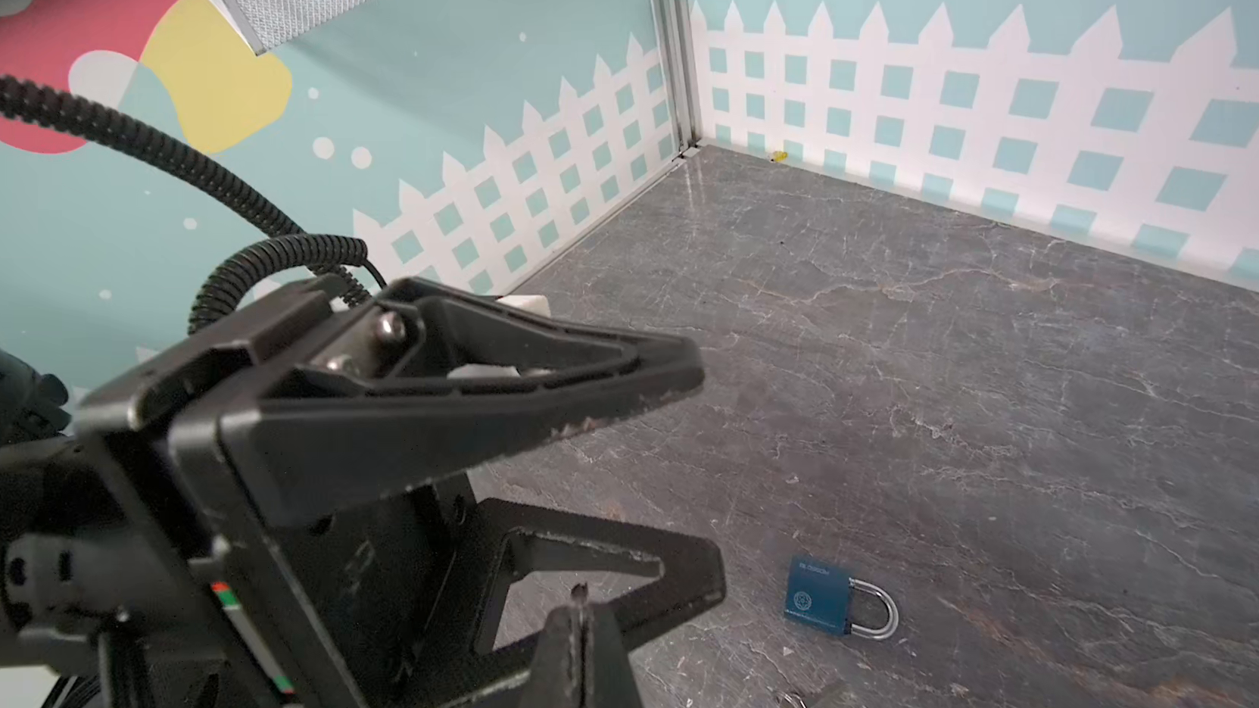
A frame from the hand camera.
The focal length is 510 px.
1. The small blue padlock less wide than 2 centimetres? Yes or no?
No
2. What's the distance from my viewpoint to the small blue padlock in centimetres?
32.2 centimetres
